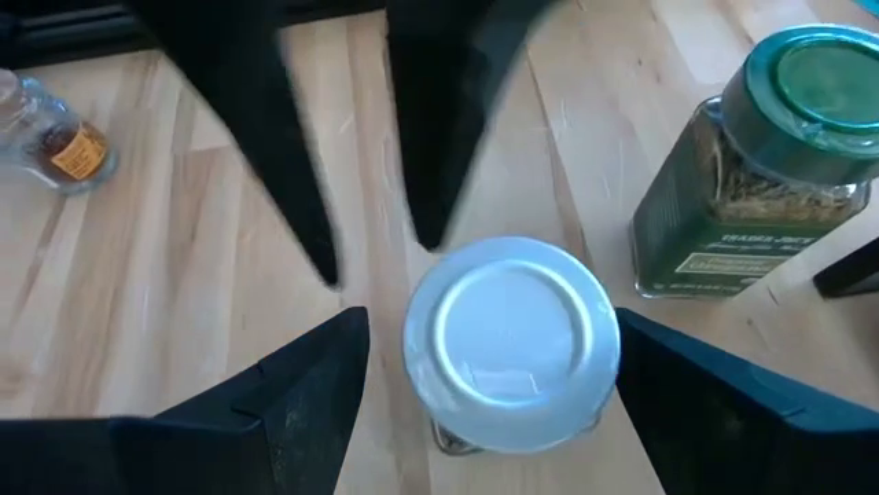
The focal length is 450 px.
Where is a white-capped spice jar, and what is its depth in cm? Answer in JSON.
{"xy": [511, 343], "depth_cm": 8.9}
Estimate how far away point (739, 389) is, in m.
0.07
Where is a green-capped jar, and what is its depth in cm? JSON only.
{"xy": [769, 164], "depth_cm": 11.6}
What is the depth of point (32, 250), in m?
0.24
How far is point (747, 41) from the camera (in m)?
0.26
